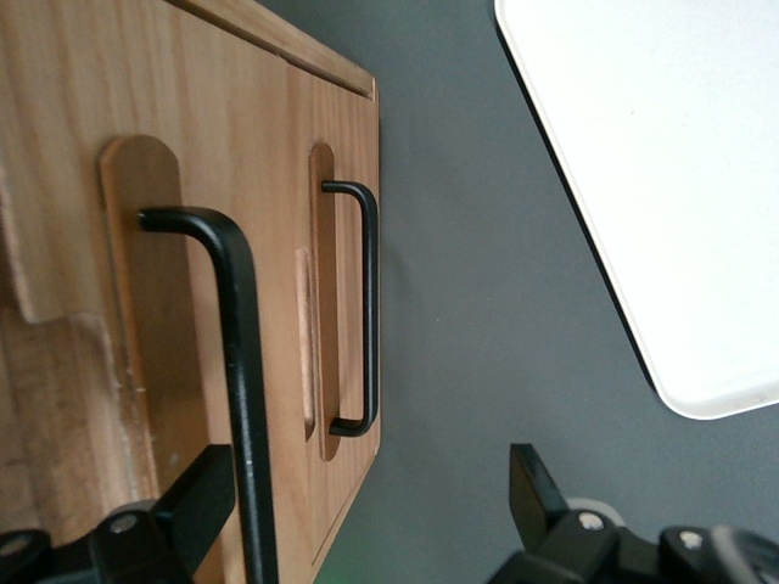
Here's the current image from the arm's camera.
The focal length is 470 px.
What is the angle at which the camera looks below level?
68 deg
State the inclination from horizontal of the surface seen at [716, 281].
1 deg
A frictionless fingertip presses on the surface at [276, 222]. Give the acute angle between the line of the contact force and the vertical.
88 deg
